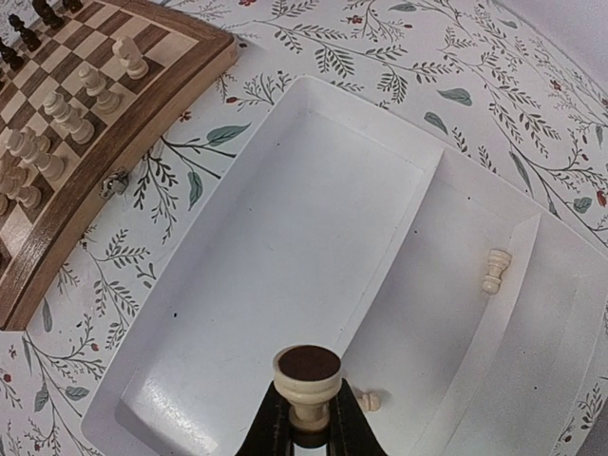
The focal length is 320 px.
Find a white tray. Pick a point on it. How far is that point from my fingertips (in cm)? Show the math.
Where the fingertips would meet: at (309, 391), depth ≈ 9.3 cm
White tray: at (281, 263), depth ≈ 19.5 cm
Ahead = object depth − fingertip depth = 19.5 − 9.3 = 10.2 cm
Right of the fingertips ≈ -1.6 cm
Down from the fingertips ≈ -2.9 cm
Total distance = √(ahead² + right² + down²) = √(10.2² + (-1.6)² + (-2.9)²) = 10.7 cm
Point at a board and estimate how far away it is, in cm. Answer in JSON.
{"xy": [186, 59], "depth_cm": 21.0}
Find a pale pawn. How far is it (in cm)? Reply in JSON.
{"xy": [108, 100], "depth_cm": 18.9}
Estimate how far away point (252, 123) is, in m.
0.223
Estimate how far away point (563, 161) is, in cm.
22.2
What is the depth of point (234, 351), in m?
0.180
